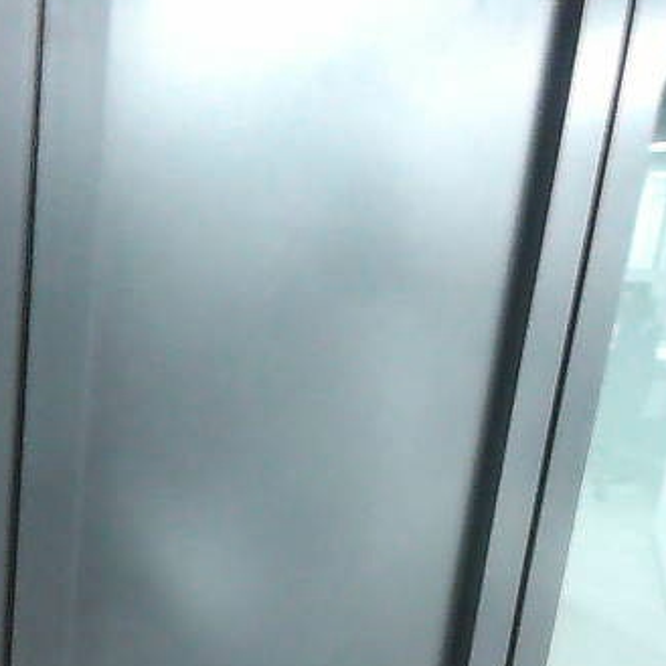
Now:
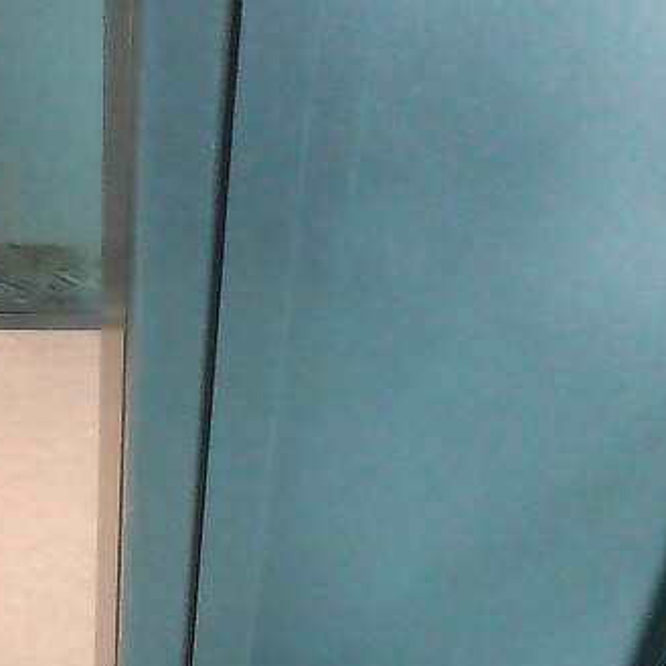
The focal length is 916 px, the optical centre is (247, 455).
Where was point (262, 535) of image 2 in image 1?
out of view
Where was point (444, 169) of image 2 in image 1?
out of view
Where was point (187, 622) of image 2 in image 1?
out of view
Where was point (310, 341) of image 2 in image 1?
out of view
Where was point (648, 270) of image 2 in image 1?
out of view
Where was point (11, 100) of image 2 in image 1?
out of view
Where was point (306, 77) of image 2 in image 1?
out of view
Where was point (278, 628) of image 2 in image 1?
out of view
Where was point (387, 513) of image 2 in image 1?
out of view
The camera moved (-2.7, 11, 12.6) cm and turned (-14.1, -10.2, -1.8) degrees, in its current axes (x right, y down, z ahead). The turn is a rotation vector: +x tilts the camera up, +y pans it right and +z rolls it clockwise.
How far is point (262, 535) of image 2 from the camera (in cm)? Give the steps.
In image 1: out of view, so can't triangulate
Depth ≈ 34.7 cm
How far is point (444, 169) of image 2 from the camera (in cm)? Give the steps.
In image 1: out of view, so can't triangulate
Depth ≈ 30.0 cm
